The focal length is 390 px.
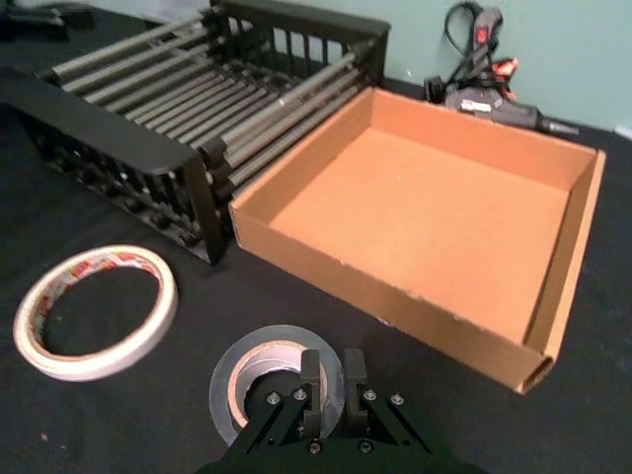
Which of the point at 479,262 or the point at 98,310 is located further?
the point at 479,262

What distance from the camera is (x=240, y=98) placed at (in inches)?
16.47

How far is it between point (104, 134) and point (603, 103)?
43.1cm

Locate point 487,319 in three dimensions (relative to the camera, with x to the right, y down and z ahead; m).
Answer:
(0.104, 0.047, 0.239)

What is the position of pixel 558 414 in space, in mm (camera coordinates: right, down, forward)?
(124, 89, 199)

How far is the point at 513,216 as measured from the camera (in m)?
0.300

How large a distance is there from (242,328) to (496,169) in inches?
10.13

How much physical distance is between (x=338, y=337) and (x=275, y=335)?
0.156 ft

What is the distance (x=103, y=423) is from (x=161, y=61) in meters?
0.370

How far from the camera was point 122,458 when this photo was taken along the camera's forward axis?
0.187 metres

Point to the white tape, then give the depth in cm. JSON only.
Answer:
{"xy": [94, 310], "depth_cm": 24.7}

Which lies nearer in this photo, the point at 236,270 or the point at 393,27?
the point at 236,270

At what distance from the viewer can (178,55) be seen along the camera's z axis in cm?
41.4

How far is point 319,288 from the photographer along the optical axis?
256 mm

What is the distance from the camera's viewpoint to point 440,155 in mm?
357

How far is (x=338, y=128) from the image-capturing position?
335mm

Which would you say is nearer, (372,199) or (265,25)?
(372,199)

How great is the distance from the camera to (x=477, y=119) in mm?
327
